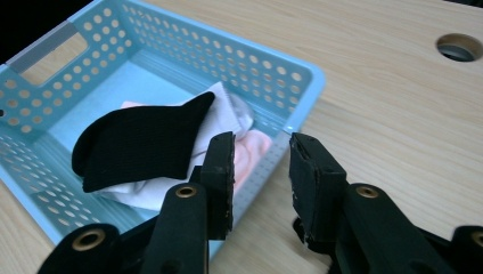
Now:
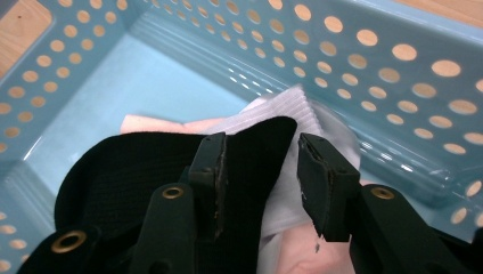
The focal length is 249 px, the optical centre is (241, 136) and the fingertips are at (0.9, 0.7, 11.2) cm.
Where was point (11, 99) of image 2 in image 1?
[53, 89]
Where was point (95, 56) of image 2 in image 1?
[106, 71]
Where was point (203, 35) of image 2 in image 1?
[175, 62]
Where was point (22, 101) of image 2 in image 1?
[58, 91]
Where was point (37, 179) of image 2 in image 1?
[57, 143]
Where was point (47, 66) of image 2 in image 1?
[78, 73]
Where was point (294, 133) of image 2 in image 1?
[214, 102]
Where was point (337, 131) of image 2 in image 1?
[241, 106]
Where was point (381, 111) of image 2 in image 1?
[262, 96]
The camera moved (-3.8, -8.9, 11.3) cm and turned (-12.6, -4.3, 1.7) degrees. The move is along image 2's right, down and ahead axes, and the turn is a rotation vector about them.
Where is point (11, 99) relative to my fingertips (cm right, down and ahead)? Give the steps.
Same point in image 1: (53, 89)
Lens distortion: small
Corrected for the turn = (53, 89) rotated by (12.6, 4.3, -1.7) degrees = (68, 39)
Shift in y = 39 − 99 = -60 px
Pixels from centre = 39 − 136 = -97 px
Depth = (focal length × move down − pixels from centre × move ahead) / shift = (249 × (-8.9) − (-97) × 11.3) / (-60) = (-2216.1 − (-1096.1)) / (-60) = -1120 / (-60) = 18.7 cm
Right of the camera = (x − centre x) × depth / focal length = (11 − 241) × 18.7 / 249 = -17.3 cm
Down from the camera = (y − centre y) × depth / focal length = (99 − 136) × 18.7 / 249 = -2.8 cm
From the fingertips = (right, down, depth) − fingertips = (-17.3, -2.8, 18.7) − (0.9, 0.7, 11.2) = (-18.2, -3.5, 7.5) cm
Is that point where the fingertips would close? no
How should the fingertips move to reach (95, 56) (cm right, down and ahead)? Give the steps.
Same point in image 1: (106, 71)
Lens distortion: small
Corrected for the turn = (106, 71) rotated by (12.6, 4.3, -1.7) degrees = (117, 16)
Shift in y = 16 − 56 = -40 px
Pixels from centre = 16 − 136 = -120 px
Depth = (focal length × move down − pixels from centre × move ahead) / shift = (249 × (-8.9) − (-120) × 11.3) / (-40) = (-2216.1 − (-1356)) / (-40) = -860.1 / (-40) = 21.5 cm
Right of the camera ≈ -12.8 cm
Down from the camera ≈ -7.0 cm
From the fingertips = (right, down, depth) − fingertips = (-12.8, -7.0, 21.5) − (0.9, 0.7, 11.2) = (-13.7, -7.7, 10.3) cm
Is that point where the fingertips would close? no
